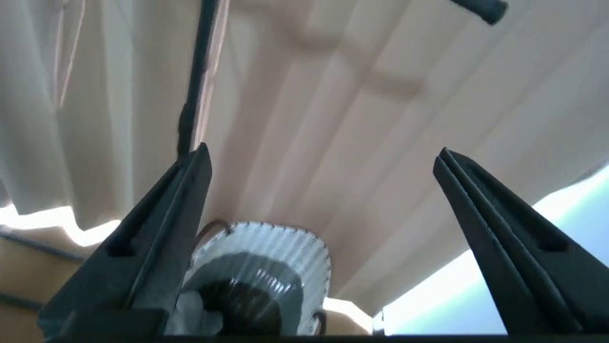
Comparing the surface at [397, 207] with the surface at [497, 60], the object at greater depth is the surface at [397, 207].
The camera is separated from the surface at [401, 142] by 74.6 cm.
The z-distance from the camera to the surface at [437, 281] is 100.6 cm.
Compared with the surface at [167, 98], the surface at [288, 200] is farther from the lens by 22.9 cm.
Seen from the camera, the surface at [303, 106] lies at a depth of 68.2 cm.
Straight-line distance, the surface at [167, 98] to the surface at [303, 106]: 29.9 cm.
distance from the surface at [497, 60] to the surface at [437, 281] is roughly 70.6 cm
